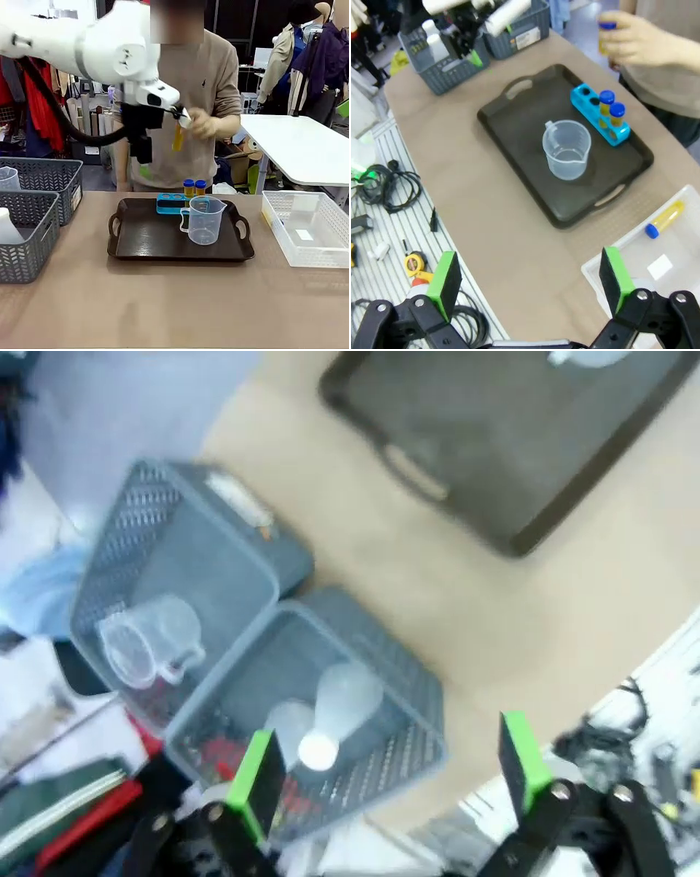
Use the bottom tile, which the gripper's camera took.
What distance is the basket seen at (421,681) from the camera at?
around 44.1cm
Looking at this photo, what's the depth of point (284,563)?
around 38.9cm
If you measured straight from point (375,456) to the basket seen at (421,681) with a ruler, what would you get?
around 25.6cm
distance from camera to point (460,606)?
around 44.5cm
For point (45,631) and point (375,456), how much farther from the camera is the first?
around 72.0cm
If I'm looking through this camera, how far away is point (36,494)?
around 178.7cm
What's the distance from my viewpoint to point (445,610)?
around 45.1cm
